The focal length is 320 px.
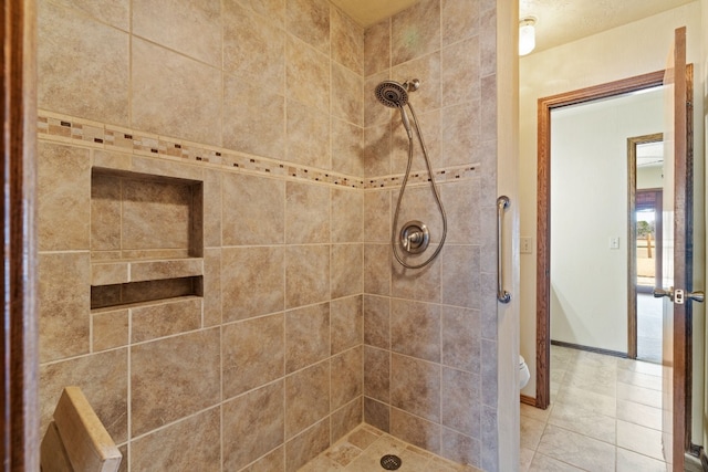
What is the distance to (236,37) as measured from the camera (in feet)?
4.14

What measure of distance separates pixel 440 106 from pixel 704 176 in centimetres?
149

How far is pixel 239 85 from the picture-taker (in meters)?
1.27

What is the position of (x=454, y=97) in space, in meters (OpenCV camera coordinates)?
(0.49, -0.68, 1.58)

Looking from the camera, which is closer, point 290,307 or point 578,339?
point 290,307

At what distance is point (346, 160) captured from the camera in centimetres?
179

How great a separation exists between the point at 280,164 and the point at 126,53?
630 mm

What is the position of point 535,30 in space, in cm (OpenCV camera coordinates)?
(118, -133, 207)

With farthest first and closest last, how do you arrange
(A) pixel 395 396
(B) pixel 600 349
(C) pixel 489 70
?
(B) pixel 600 349 > (A) pixel 395 396 > (C) pixel 489 70

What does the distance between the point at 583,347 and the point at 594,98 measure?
2.63m

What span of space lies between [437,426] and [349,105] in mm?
1765

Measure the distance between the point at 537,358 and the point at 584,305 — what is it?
172 cm

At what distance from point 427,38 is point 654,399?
9.69ft

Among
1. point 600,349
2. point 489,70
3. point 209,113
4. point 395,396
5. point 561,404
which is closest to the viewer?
point 209,113

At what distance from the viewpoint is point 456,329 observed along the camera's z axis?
1562mm

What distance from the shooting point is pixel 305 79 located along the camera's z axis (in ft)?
5.08

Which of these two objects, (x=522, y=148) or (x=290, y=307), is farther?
(x=522, y=148)

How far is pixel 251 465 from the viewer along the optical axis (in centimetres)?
131

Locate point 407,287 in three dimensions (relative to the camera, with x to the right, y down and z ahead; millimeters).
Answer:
(290, 281, 1725)

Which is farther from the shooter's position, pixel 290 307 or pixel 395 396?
pixel 395 396

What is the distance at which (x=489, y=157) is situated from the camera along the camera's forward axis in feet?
4.83

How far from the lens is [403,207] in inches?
68.6

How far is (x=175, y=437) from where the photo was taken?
109 cm
